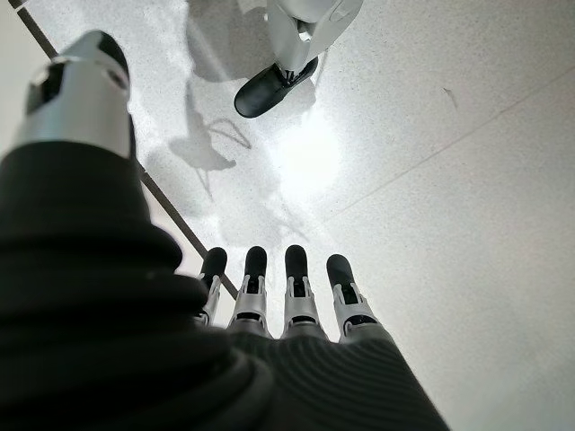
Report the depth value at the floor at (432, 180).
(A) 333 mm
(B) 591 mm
B
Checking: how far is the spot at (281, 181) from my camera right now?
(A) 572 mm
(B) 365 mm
A
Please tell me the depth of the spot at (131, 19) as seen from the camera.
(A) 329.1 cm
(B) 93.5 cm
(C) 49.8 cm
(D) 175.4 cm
C
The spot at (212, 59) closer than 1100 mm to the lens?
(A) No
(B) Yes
B
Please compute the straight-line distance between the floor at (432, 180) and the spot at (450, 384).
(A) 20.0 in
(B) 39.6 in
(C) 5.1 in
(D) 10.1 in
A
